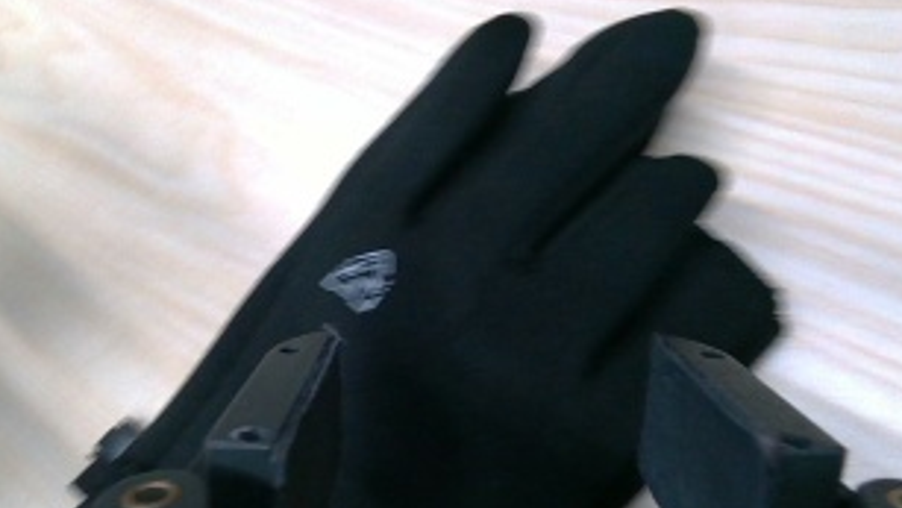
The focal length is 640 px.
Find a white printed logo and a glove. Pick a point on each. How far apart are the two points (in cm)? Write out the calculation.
White printed logo: at (356, 280), depth ≈ 15.9 cm
Glove: at (495, 259), depth ≈ 15.2 cm
Difference across the image ≈ 3.4 cm
Depth difference = 15.9 - 15.2 = 0.7 cm
Straight-line distance = sqrt(difference across the image^2 + depth difference^2) = sqrt(3.4^2 + 0.7^2) = 3.5 cm
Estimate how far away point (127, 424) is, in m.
0.176
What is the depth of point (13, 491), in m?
0.178
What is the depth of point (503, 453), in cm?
13.8
